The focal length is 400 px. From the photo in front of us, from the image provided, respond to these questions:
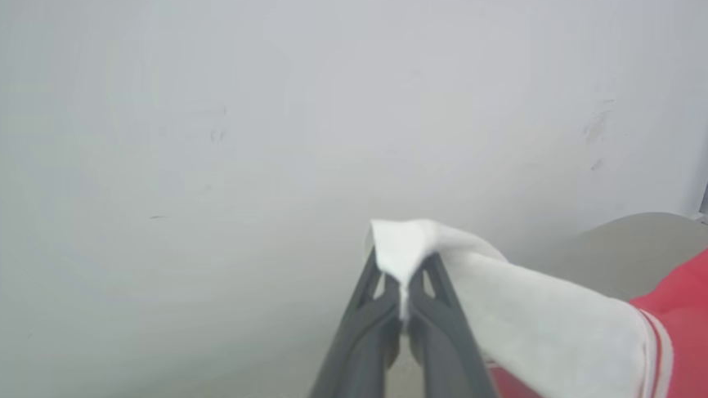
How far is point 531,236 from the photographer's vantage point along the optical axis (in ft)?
2.56

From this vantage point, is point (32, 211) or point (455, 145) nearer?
point (32, 211)

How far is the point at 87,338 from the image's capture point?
60.5cm

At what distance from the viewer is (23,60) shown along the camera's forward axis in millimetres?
492

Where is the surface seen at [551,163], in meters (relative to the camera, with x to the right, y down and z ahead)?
(0.386, -0.071, 0.738)

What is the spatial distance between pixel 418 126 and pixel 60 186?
1.590ft

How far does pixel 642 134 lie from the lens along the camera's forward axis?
78.1 cm

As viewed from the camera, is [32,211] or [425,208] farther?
[425,208]

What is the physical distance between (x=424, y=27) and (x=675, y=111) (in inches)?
25.38

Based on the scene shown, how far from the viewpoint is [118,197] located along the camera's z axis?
0.56 meters

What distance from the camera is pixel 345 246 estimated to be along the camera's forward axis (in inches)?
26.35

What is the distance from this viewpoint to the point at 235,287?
0.64 metres

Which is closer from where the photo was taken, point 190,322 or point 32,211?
point 32,211

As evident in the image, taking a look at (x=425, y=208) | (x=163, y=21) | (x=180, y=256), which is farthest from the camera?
(x=425, y=208)

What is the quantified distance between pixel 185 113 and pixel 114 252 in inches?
8.37

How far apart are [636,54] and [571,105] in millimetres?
182

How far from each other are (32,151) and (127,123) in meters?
0.11

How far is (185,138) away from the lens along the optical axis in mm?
558

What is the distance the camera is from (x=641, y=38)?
704mm

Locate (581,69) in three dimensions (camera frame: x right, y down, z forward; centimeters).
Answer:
(41.9, -24.2, 68.9)

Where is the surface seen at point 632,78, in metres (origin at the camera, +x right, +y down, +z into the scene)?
(0.557, -0.248, 0.728)

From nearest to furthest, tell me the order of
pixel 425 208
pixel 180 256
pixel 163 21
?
pixel 163 21, pixel 180 256, pixel 425 208

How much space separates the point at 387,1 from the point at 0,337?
0.69m
